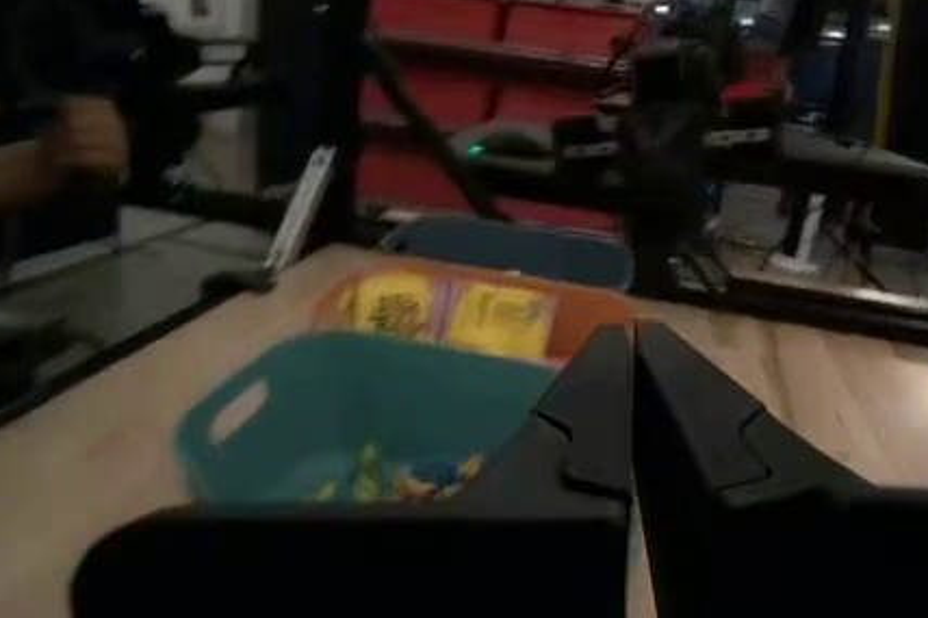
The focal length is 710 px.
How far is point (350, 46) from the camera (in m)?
0.75
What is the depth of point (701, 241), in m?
0.76
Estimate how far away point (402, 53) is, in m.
2.80
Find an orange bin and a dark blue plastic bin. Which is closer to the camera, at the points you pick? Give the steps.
Orange bin: at (593, 306), depth: about 51.6 cm
Dark blue plastic bin: at (560, 256), depth: about 65.8 cm
Comparison: 51.6 < 65.8
Closer to the camera: orange bin
